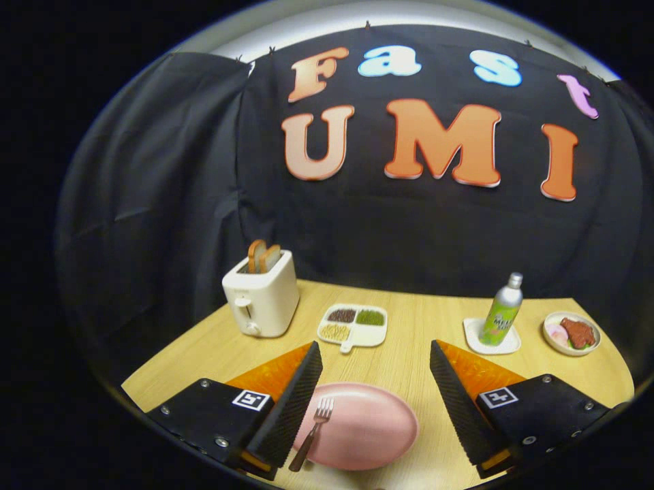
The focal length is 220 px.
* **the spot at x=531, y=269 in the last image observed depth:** 50 cm
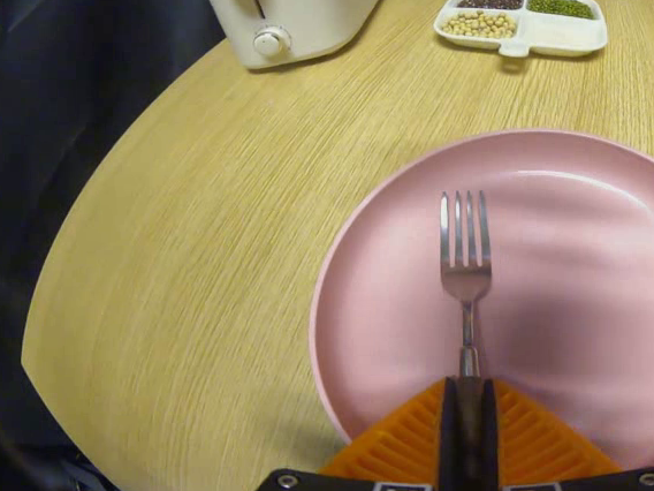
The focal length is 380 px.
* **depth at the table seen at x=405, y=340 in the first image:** 44 cm
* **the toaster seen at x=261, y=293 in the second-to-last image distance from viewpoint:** 44 cm
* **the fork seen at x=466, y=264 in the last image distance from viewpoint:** 17 cm
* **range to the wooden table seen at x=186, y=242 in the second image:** 27 cm
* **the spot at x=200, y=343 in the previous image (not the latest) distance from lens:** 45 cm
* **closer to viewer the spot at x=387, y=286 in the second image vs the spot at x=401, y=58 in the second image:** the spot at x=387, y=286 in the second image
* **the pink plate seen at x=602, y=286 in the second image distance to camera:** 14 cm
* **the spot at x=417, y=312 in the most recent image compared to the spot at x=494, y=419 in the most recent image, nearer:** the spot at x=494, y=419 in the most recent image
